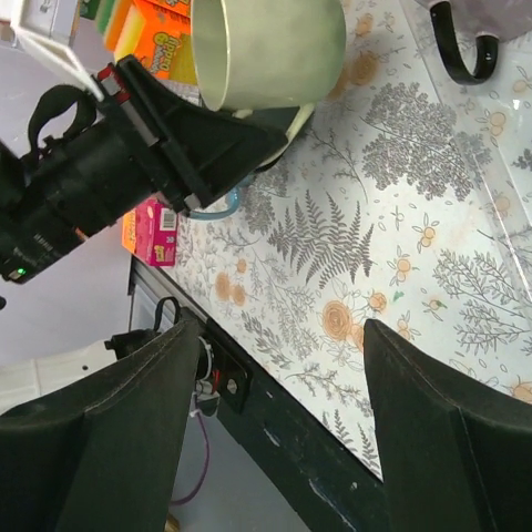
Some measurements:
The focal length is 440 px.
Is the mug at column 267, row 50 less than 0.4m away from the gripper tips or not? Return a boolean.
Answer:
True
